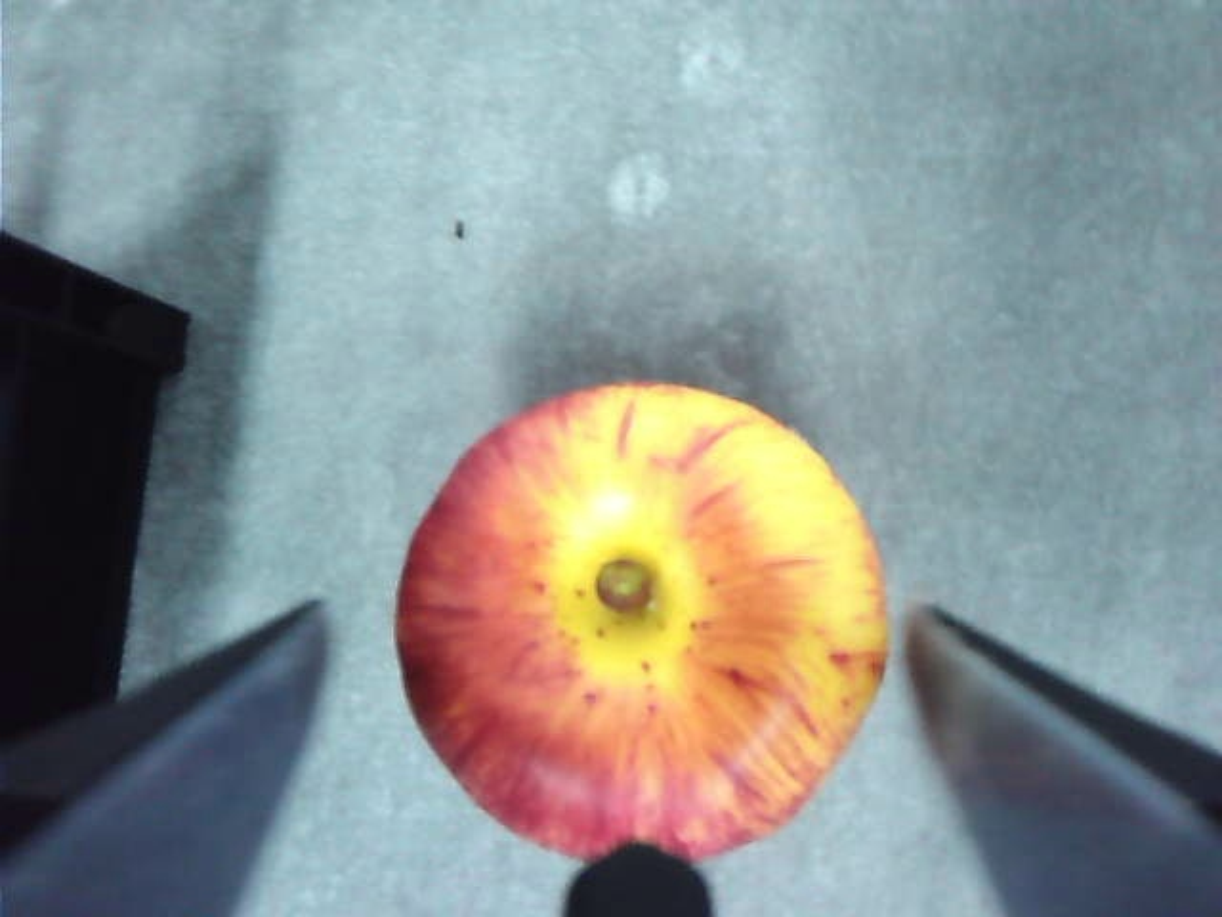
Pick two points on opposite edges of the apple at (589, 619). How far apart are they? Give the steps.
Real size ≈ 6.5 cm
Opposite edges: (398, 616), (884, 624)
Apparent size = √((884 − 398)² + (624 − 616)²) = 486 px
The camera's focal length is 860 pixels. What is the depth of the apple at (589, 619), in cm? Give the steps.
Distance = focal length × real size ÷ apparent size = 860 × 6.5 ÷ 486 = 11.5 cm
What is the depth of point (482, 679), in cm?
11.3
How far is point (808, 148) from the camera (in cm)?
18.5
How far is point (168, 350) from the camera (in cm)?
18.9
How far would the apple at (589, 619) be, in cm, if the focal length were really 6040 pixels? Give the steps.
Distance = focal length × real size ÷ apparent size = 6040 × 6.5 ÷ 486 = 80.8 cm
